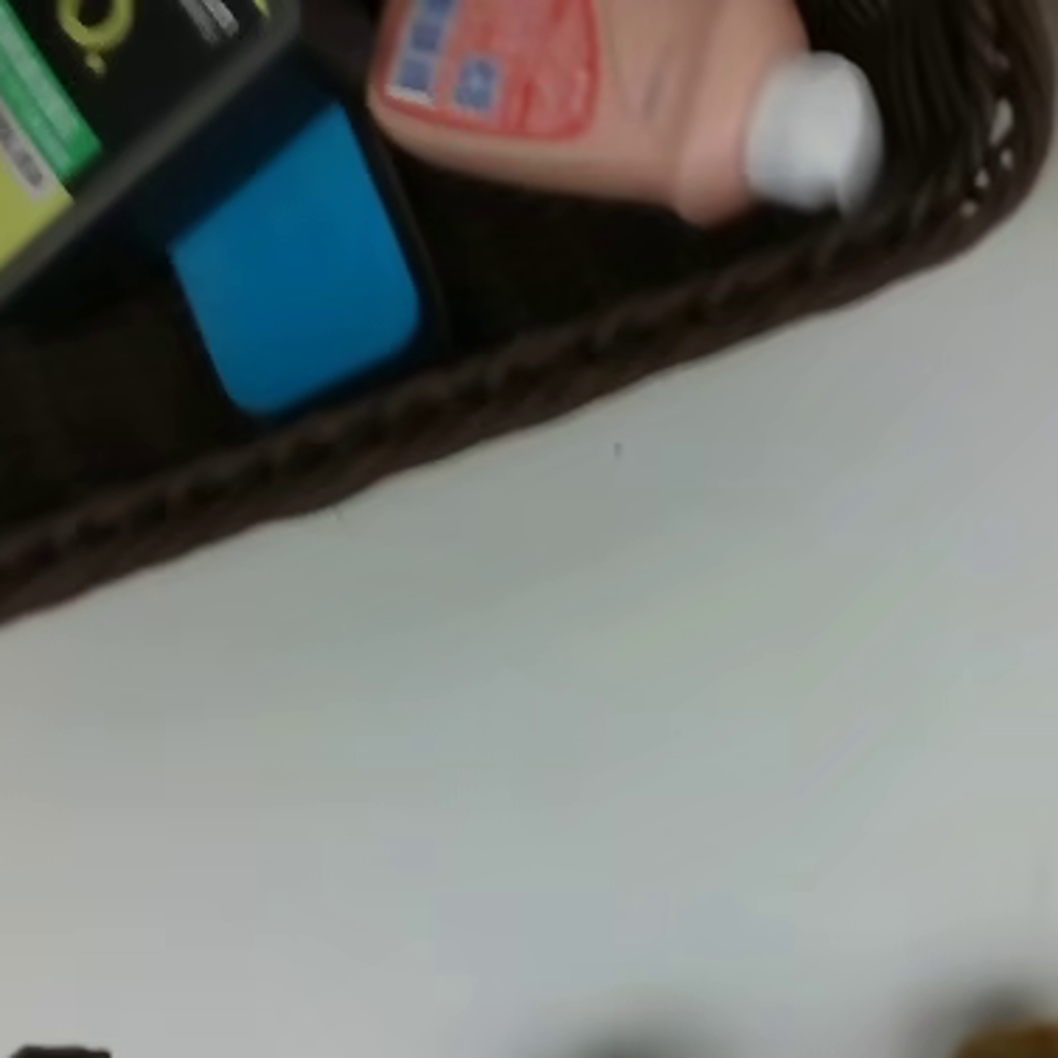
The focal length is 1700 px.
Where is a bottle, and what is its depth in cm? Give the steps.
Position in the image: (691, 105)
Edge pixels: (374, 110), (876, 110)
Size in the image = 876 - 374 = 502 px
Actual size ≈ 9.9 cm
Distance from the camera = focal length × actual size / size in the image = 1700 × 9.9 / 502 = 33.5 cm
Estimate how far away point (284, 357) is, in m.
0.354
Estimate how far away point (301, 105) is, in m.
0.339
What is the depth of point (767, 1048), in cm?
39.4
